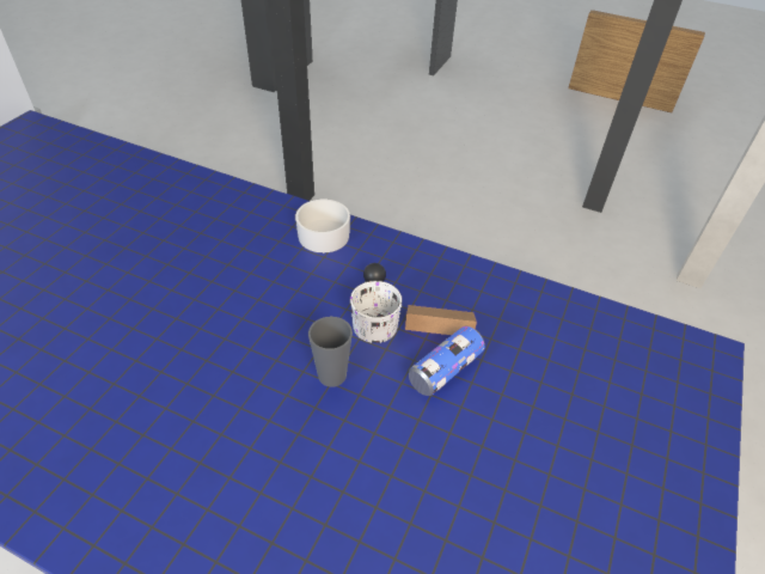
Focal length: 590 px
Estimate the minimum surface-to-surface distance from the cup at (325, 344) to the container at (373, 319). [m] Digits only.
0.056
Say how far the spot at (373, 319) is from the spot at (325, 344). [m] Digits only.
0.088
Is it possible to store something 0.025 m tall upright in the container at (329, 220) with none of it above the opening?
yes
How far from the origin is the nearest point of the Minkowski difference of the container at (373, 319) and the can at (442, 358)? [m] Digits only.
0.081
